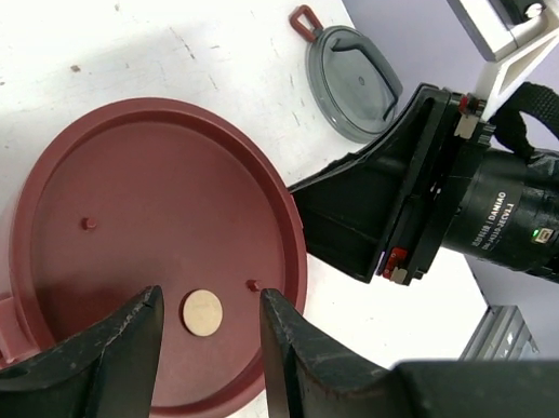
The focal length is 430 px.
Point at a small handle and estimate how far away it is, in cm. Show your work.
Location: (304, 10)
Edge pixels: (294, 11), (318, 35)
Size in the image = √((318 - 294)² + (35 - 11)²) = 34 px
Real size ≈ 3.7 cm
Depth = focal length × real size / size in the image = 430 × 3.7 / 34 = 46.8 cm
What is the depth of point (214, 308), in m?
0.199
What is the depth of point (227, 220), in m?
0.213
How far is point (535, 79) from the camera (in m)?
0.490
